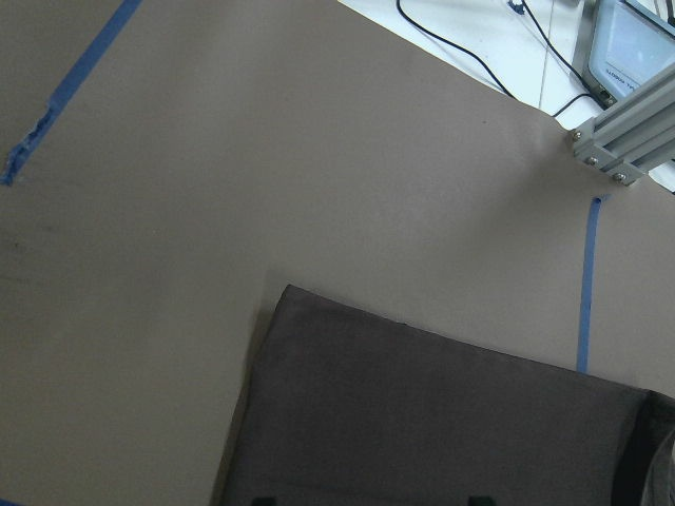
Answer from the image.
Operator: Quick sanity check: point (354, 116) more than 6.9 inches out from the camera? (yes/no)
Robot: yes
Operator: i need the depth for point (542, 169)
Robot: 16.7 inches
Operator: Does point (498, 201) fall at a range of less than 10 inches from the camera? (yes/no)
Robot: no
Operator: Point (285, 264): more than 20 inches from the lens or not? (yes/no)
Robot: no
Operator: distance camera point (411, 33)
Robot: 23.0 inches
